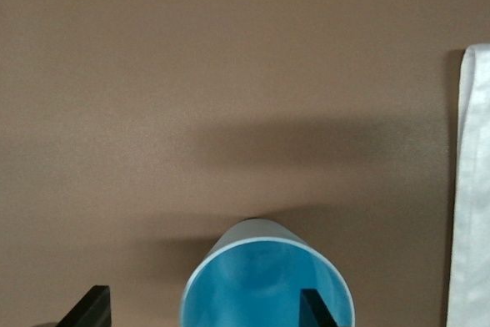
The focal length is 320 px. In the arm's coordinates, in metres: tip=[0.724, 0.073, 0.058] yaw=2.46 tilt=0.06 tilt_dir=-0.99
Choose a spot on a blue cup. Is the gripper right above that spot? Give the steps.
Blue cup: at (238, 319)
Where the gripper would land: (211, 279)
Error right in the image ~ 0.015 m
Error up in the image ~ -0.024 m
Image right, in the arm's axes = (cos(yaw), sin(yaw)) = (cos(2.46), sin(2.46)) = (-0.777, 0.630)
Image up, in the arm's axes = (-sin(yaw), cos(yaw)) = (-0.630, -0.777)
Move = error right * image right + error up * image up = 0.015 * (-0.777, 0.630) + (-0.024) * (-0.630, -0.777) = (0.003, 0.028) m
New position = tip + move = (0.724, 0.073) + (0.003, 0.028) = (0.727, 0.101) m
Length of the move = sqrt(0.003**2 + 0.028**2) = 0.028 m
Lined up (within 0.02 m)? 0.028 >= 0.02, so no
